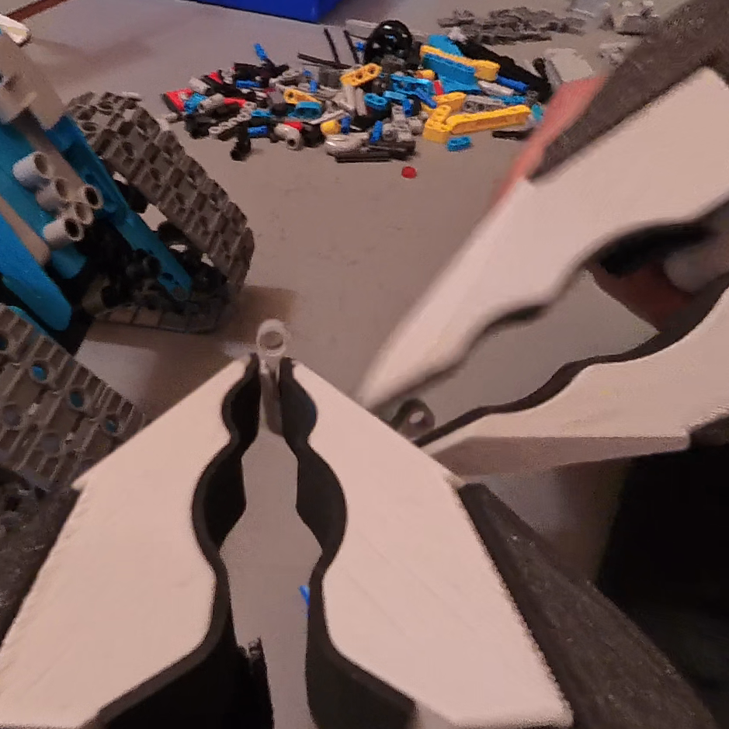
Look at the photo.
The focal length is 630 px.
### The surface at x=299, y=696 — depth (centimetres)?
16.9 centimetres.

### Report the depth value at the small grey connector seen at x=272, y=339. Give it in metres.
0.143 metres.

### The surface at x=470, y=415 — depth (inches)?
5.7 inches.

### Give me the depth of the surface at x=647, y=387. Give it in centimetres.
13.9 centimetres.

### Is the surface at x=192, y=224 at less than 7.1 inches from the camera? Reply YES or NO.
NO.

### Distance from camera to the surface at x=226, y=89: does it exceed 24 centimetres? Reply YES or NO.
YES.

